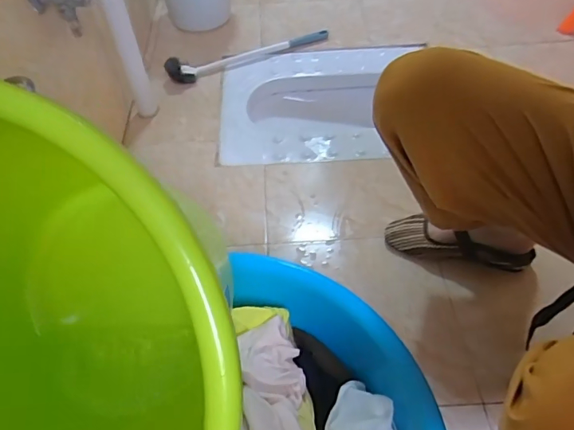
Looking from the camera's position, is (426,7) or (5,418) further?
(426,7)

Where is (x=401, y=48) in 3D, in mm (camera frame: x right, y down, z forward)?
(310, -452, 1221)

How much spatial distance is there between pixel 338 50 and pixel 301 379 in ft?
3.084

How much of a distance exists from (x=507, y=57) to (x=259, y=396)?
3.751 ft

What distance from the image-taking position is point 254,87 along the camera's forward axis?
114.7cm

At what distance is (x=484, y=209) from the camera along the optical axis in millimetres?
491

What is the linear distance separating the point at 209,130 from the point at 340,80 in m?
0.384

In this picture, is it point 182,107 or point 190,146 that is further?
point 182,107

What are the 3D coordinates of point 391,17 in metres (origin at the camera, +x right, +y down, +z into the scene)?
(0.303, -0.574, 1.305)

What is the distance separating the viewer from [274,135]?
1.030 meters

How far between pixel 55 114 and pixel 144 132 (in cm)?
83.3

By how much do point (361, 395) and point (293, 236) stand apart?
0.360 meters

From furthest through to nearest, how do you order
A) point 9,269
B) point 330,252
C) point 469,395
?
point 330,252
point 469,395
point 9,269

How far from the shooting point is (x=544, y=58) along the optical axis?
1215 mm

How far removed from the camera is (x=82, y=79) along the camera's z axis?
87.4 cm

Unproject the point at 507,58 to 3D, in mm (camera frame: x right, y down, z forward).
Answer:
(599, -426, 1225)

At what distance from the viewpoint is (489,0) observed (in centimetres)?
125.2

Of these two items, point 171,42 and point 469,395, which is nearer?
point 469,395

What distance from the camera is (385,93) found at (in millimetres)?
453

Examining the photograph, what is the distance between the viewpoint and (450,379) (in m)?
0.664

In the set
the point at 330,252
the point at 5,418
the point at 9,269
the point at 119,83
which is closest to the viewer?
the point at 5,418

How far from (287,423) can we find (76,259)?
29.7 cm

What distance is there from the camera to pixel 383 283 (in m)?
0.771
